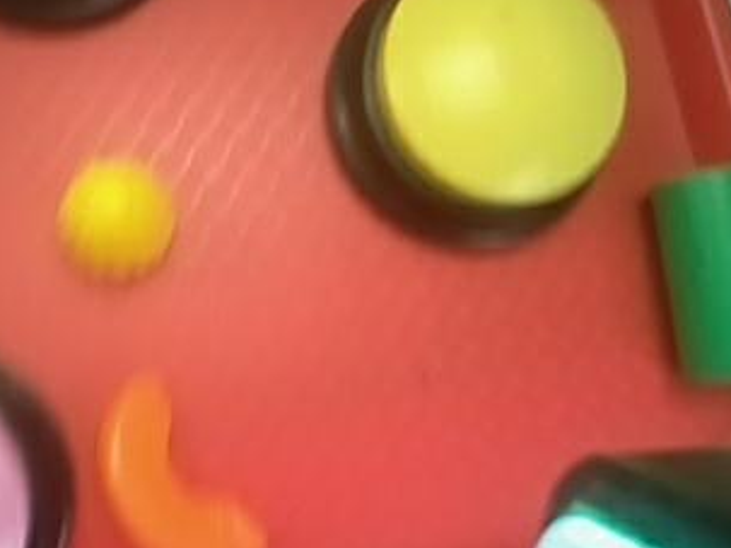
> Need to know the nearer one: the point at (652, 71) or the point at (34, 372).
The point at (34, 372).
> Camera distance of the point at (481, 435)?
~24.0 centimeters.
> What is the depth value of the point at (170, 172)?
~22.6 centimeters.
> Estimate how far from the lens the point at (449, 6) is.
~21.7 centimeters.
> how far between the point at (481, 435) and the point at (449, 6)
~12.2 centimeters.
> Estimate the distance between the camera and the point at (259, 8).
~23.8 centimeters.
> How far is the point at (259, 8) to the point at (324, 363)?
~10.7 centimeters.
